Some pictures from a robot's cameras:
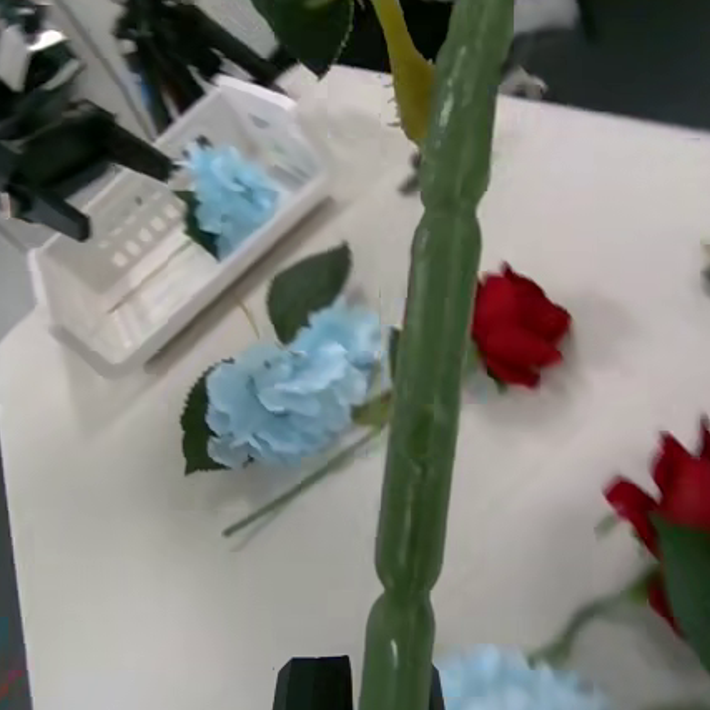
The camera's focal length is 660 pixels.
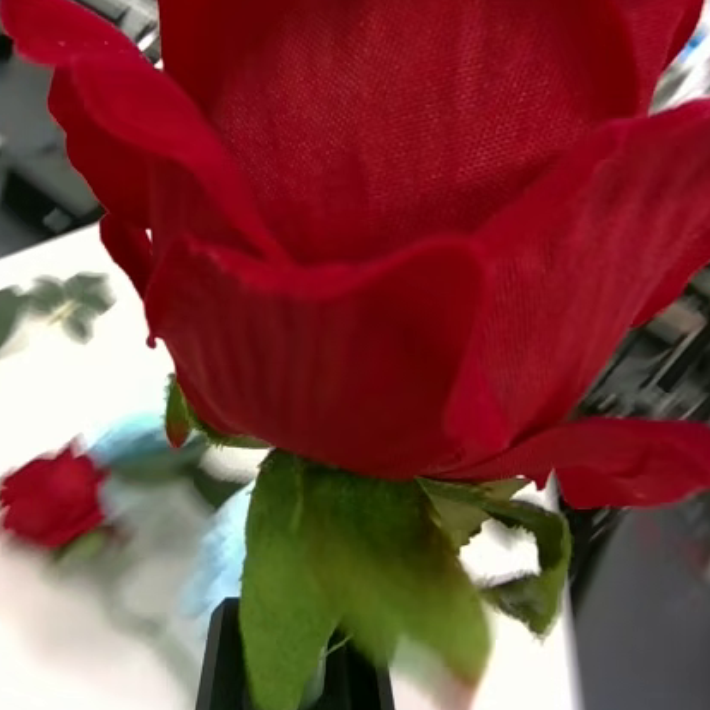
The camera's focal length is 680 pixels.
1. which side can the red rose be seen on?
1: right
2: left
2
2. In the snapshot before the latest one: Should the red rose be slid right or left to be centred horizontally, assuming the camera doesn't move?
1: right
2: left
2
